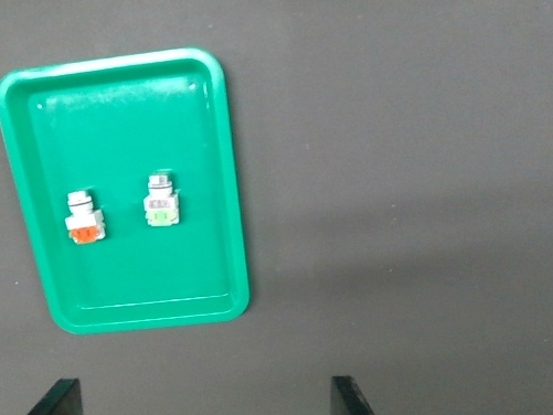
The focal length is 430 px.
Before I do anything, I need to know how wide the green tray at column 93, row 126 is. Measure in centimeters. Answer: 26.3
what depth is the green tray at column 93, row 126 at
Measure in centimeters. Answer: 51.7
